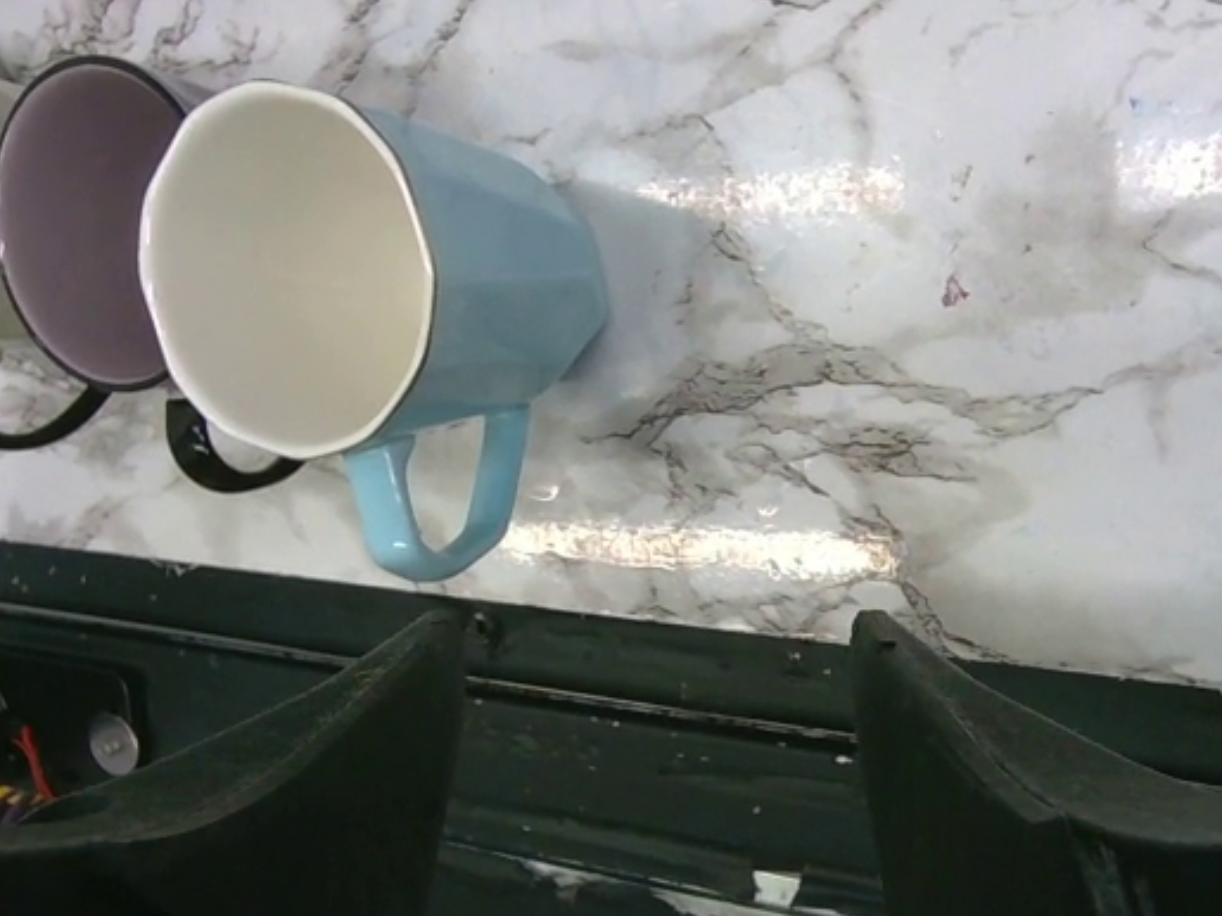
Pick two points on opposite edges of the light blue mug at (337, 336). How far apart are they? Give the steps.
Real size ≈ 8.2 cm
Edge pixels: (282, 454), (433, 132)
Size in pixels = sqrt((433 - 282)^2 + (454 - 132)^2) = 356 px
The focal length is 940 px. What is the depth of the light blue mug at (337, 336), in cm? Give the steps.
Distance = focal length * real size / size in pixels = 940 * 8.2 / 356 = 21.7 cm
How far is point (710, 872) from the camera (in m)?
0.33
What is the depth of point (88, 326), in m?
0.28
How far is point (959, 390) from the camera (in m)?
0.27
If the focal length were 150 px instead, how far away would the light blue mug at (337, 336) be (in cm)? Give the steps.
Distance = focal length * real size / size in pixels = 150 * 8.2 / 356 = 3.5 cm
